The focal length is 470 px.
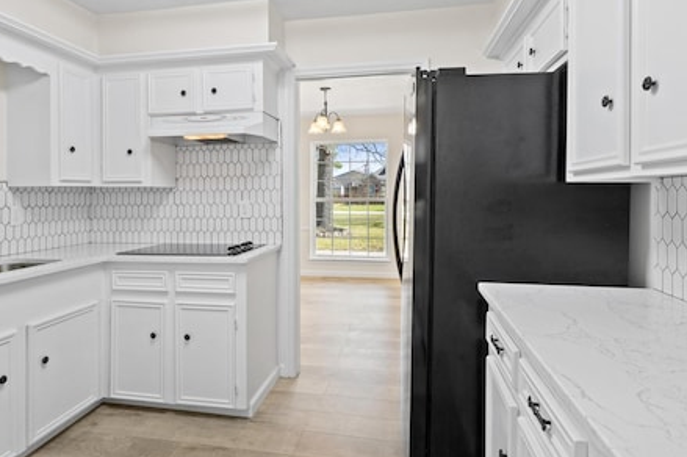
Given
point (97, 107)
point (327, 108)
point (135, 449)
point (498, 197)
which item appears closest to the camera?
point (498, 197)

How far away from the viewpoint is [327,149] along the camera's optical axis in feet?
23.1

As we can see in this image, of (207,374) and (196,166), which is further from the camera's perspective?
(196,166)

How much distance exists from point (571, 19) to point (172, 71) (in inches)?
92.2

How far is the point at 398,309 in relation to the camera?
5.42 metres

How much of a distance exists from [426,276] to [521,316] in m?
0.58

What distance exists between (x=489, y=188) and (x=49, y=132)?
8.36 feet

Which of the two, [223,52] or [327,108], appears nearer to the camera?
[223,52]

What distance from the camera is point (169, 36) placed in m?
3.11

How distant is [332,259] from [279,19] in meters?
4.39

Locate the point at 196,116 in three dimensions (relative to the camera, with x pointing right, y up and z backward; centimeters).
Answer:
(-96, 73, -297)

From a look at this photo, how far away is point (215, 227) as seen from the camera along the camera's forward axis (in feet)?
11.2

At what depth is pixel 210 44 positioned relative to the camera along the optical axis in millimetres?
3047

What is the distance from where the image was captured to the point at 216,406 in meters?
2.75

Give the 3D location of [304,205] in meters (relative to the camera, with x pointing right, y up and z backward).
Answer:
(-0.61, 0.36, -7.15)

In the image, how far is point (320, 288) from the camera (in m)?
6.35

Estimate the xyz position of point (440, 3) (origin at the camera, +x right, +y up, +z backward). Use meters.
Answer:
(0.65, 1.52, -3.09)

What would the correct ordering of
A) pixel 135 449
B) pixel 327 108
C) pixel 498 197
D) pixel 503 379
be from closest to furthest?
pixel 503 379
pixel 498 197
pixel 135 449
pixel 327 108

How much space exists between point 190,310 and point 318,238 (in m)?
4.53

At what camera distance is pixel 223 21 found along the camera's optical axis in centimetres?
302

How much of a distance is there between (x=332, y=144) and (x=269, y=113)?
13.0 feet

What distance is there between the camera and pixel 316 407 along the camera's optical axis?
294 cm

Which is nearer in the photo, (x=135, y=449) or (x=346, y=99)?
(x=135, y=449)
